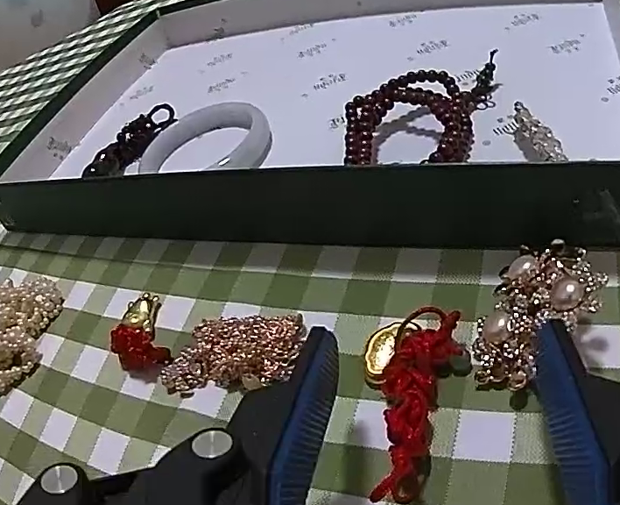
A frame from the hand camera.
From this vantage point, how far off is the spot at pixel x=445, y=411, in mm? 137 millimeters
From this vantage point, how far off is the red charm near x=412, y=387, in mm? 135 millimeters
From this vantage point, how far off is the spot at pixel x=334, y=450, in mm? 140 millimeters
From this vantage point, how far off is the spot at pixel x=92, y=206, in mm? 228 millimeters
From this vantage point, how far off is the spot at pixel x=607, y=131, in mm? 187 millimeters
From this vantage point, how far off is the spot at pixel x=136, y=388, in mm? 176 millimeters
